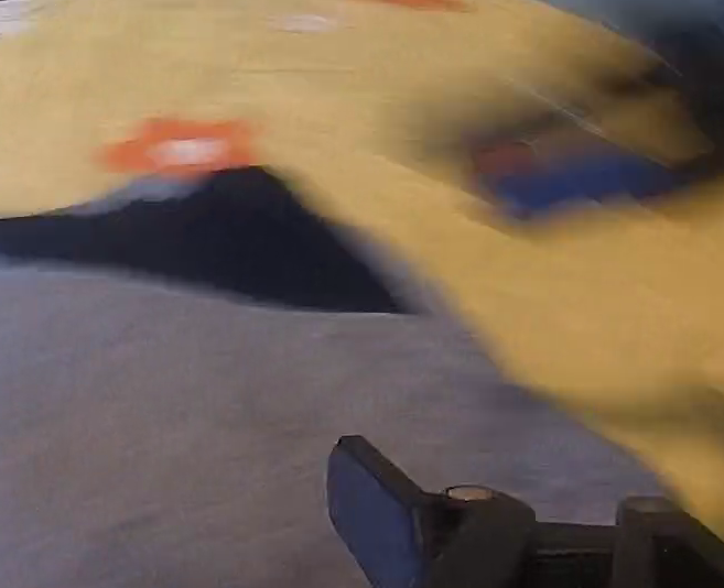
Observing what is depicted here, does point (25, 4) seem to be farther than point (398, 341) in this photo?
Yes

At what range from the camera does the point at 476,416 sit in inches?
10.23

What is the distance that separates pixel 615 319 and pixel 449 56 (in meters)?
0.35

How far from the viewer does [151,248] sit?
1.049ft

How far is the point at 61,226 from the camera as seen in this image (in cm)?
33.2

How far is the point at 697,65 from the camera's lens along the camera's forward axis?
174 millimetres

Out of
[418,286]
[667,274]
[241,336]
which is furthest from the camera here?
[667,274]

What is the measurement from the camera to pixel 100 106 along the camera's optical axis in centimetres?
51.4

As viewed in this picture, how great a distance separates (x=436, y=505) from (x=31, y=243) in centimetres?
26.3

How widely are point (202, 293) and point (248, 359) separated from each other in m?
0.04

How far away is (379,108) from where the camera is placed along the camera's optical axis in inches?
21.62

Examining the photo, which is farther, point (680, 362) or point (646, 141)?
point (680, 362)

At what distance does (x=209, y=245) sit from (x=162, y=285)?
0.104ft

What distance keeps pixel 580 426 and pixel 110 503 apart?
16.7 centimetres

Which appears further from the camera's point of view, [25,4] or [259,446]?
[25,4]

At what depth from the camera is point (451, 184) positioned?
0.46 metres

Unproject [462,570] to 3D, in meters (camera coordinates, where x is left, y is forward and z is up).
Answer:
(-0.012, 0.086, -0.030)

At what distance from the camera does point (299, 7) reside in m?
0.73

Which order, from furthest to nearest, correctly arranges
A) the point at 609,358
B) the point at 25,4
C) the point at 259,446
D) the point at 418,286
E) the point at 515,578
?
the point at 25,4
the point at 609,358
the point at 418,286
the point at 259,446
the point at 515,578

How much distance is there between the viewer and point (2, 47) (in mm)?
569

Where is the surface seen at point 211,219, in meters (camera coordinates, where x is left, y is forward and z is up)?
(0.062, 0.334, 0.031)

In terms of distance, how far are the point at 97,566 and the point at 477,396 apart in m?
0.13

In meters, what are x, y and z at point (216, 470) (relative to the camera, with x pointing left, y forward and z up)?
(0.039, 0.224, -0.050)
